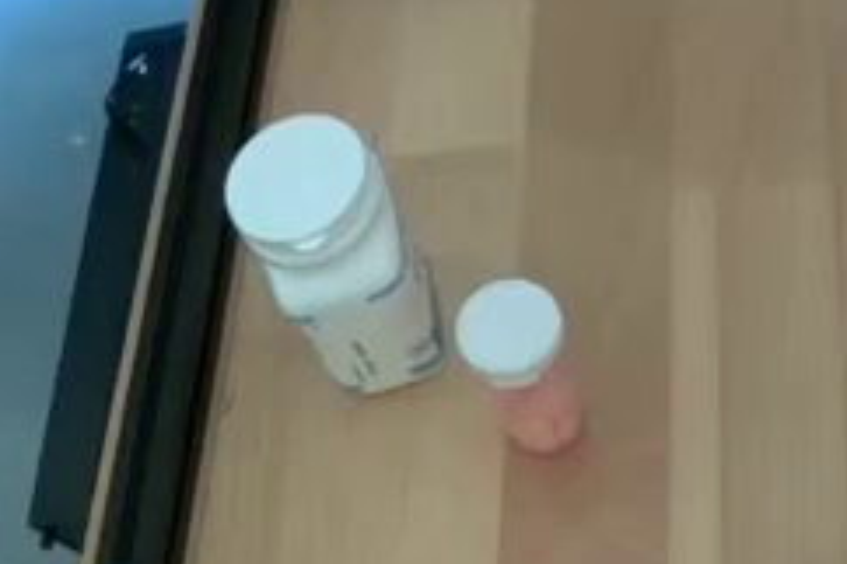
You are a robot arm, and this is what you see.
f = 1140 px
**Suppose someone mistakenly exchanged the positions of the white cap at (516, 352) and the white bottle at (337, 250). Would the white cap at (516, 352) end up on the left or right of the white bottle at (337, 250) from this camera's view?
(a) left
(b) right**
a

**To crop this photo so the white bottle at (337, 250) stays in but the white cap at (516, 352) is cut off, which side should I trim from, left or right?
(a) left
(b) right**
b

**If the robot collected items in top-down order as shown in the photo, which of the white bottle at (337, 250) or the white cap at (516, 352) would be collected earlier?
(a) the white bottle
(b) the white cap**
a

